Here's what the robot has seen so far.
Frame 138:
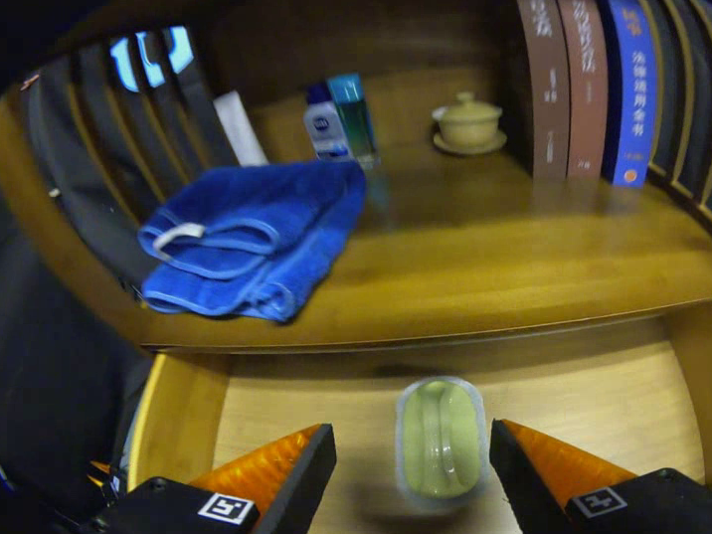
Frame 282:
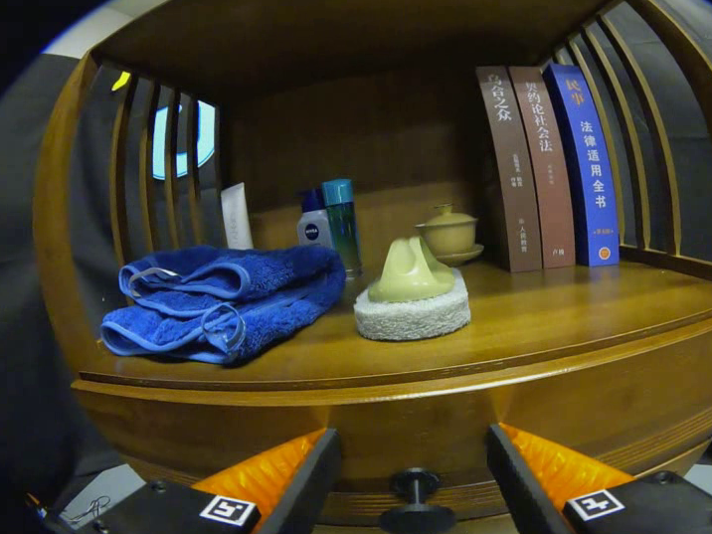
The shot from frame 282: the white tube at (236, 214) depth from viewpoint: 0.424 metres
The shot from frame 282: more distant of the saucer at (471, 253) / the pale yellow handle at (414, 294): the saucer
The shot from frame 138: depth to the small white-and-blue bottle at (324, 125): 0.374 metres
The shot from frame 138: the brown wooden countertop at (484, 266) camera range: 0.207 metres
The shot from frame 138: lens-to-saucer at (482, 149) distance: 0.320 metres
